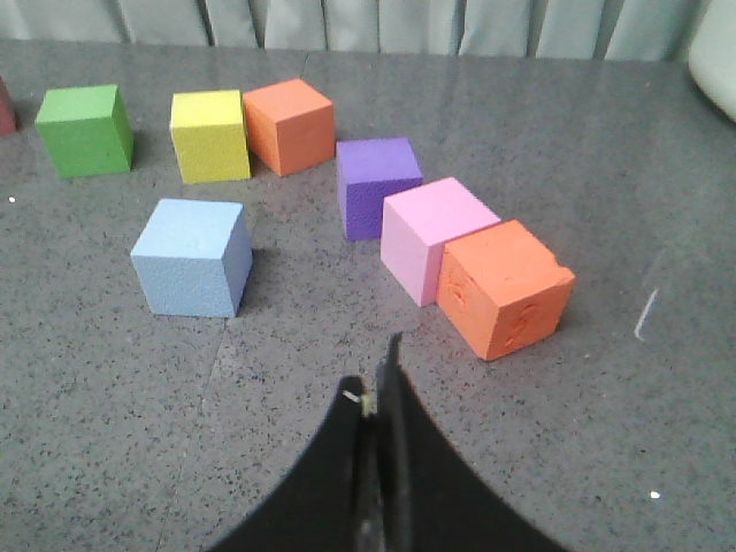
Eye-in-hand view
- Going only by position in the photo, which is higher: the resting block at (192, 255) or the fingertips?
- The resting block at (192, 255) is higher in the photo.
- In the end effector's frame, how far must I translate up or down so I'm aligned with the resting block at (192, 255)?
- You'd move 5.3 centimeters down.
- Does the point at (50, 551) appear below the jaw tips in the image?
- Yes.
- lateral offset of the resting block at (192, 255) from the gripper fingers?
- Looks like 11.6 centimeters left.
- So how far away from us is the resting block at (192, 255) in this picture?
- Around 36.6 centimeters.
